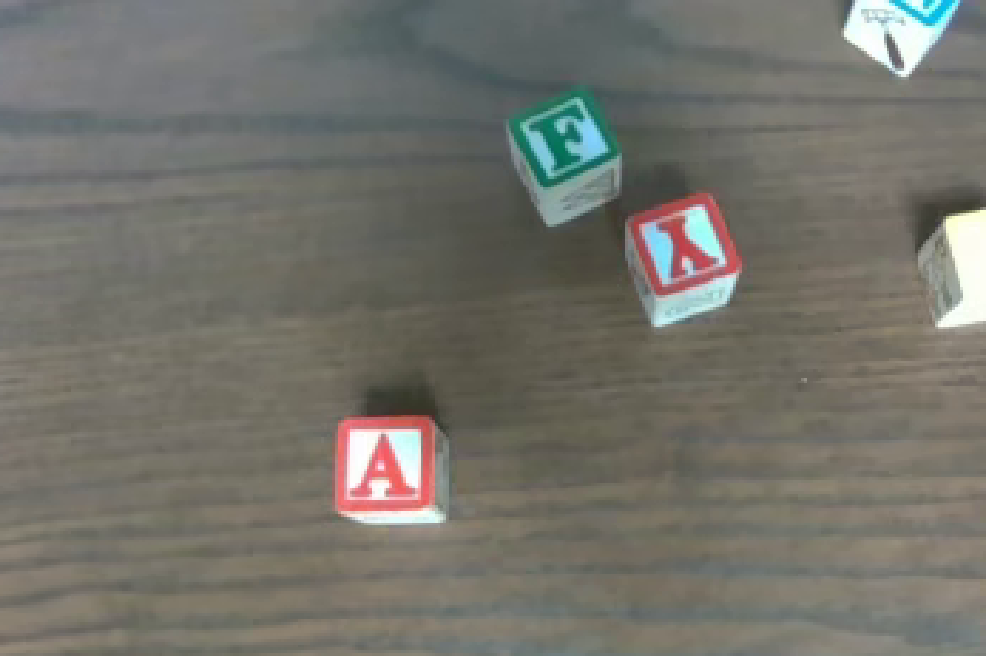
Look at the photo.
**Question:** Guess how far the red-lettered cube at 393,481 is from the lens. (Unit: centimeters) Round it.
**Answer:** 29 cm.

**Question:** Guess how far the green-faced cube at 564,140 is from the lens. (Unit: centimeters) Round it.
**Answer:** 31 cm.

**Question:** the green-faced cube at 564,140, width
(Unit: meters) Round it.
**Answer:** 0.03 m.

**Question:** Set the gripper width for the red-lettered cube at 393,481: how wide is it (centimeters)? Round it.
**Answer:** 3 cm.

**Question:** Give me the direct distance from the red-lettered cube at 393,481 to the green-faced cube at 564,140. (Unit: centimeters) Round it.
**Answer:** 13 cm.

